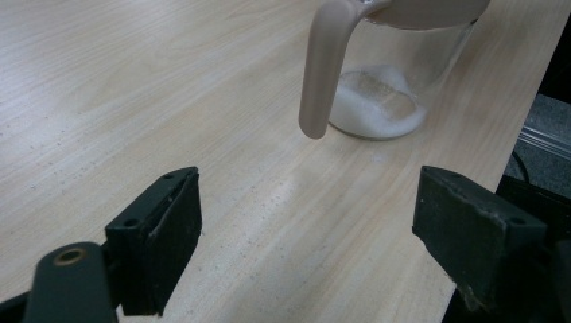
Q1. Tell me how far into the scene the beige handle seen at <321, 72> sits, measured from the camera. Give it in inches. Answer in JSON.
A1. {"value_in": 5.1}

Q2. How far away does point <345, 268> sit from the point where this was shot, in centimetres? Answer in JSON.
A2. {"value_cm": 13.8}

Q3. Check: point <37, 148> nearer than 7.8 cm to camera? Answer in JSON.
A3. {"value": false}

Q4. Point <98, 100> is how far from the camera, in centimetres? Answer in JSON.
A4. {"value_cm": 20.3}

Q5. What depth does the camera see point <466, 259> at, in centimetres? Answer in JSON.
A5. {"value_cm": 7.1}

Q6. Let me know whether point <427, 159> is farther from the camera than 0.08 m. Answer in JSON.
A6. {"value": true}

